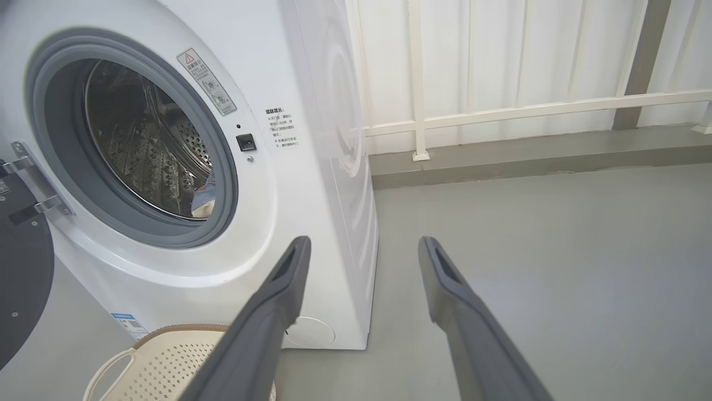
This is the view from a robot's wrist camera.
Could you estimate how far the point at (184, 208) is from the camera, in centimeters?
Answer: About 57.5 centimetres.
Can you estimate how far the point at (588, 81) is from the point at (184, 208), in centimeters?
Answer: Roughly 135.2 centimetres.
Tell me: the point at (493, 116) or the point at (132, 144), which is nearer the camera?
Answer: the point at (132, 144)
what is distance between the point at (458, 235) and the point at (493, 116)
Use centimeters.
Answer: About 51.1 centimetres.
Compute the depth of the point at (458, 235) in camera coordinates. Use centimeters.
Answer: 82.9 centimetres or so.
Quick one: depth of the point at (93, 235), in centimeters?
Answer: Estimated at 48.0 centimetres.
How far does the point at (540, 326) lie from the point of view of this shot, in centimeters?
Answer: Somewhere near 52.9 centimetres.
